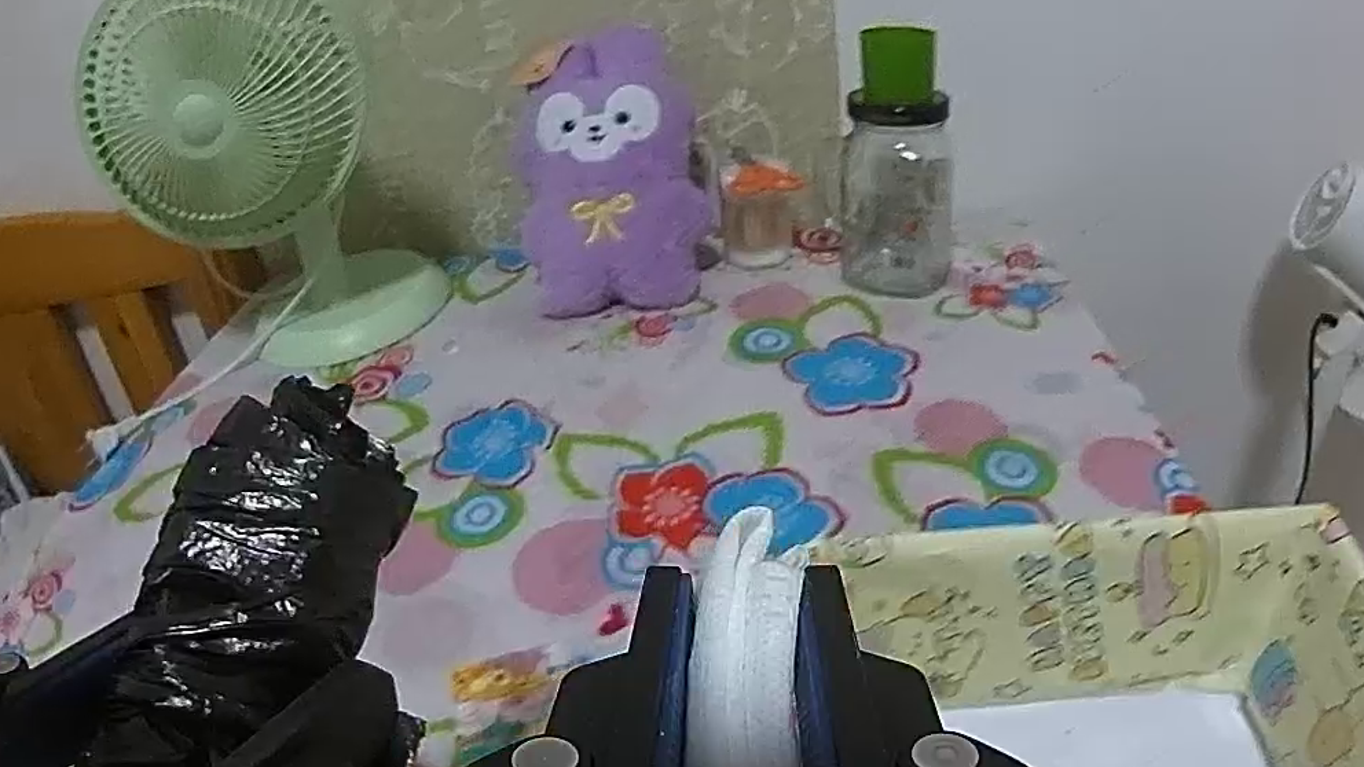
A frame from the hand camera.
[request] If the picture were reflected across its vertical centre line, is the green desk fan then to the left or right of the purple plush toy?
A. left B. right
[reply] B.
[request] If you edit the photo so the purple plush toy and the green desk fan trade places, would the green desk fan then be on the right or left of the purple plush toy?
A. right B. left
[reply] A.
